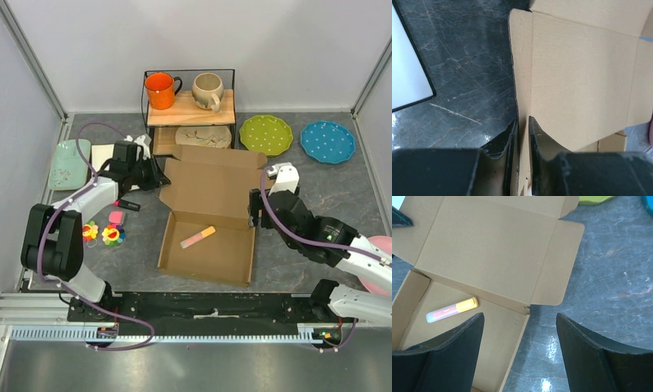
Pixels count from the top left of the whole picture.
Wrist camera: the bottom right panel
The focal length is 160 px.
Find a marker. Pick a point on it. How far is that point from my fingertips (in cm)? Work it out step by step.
Where the fingertips would meet: pixel (519, 316), depth ≈ 14.9 cm
Marker: pixel (452, 310), depth ≈ 34.2 cm
Ahead = object depth - fingertip depth = 34.2 - 14.9 = 19.3 cm
Right of the fingertips ≈ -14.7 cm
Down from the fingertips ≈ 1.5 cm
Straight-line distance = √(ahead² + right² + down²) = √(19.3² + (-14.7)² + 1.5²) = 24.3 cm
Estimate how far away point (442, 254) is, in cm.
32.2
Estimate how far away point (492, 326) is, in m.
0.35
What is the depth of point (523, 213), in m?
0.32
